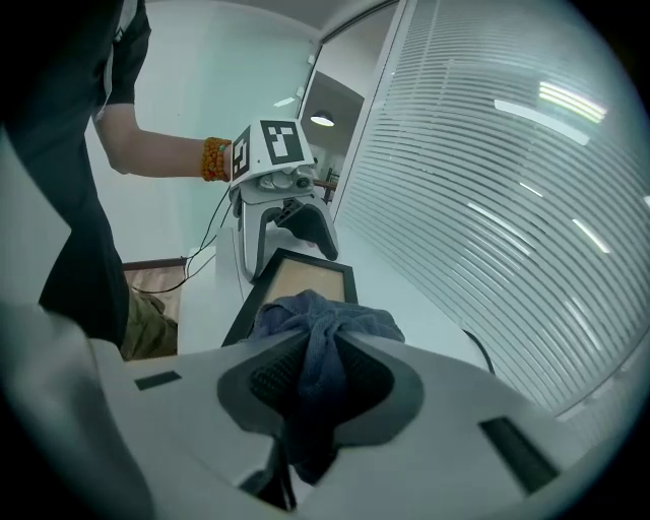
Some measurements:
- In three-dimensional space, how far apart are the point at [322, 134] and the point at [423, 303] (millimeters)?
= 2799
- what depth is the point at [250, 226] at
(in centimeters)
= 15.2
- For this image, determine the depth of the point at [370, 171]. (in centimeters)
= 54.1
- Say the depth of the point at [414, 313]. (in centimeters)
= 20.8
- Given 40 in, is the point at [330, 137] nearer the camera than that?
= no
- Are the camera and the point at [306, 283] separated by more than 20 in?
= no
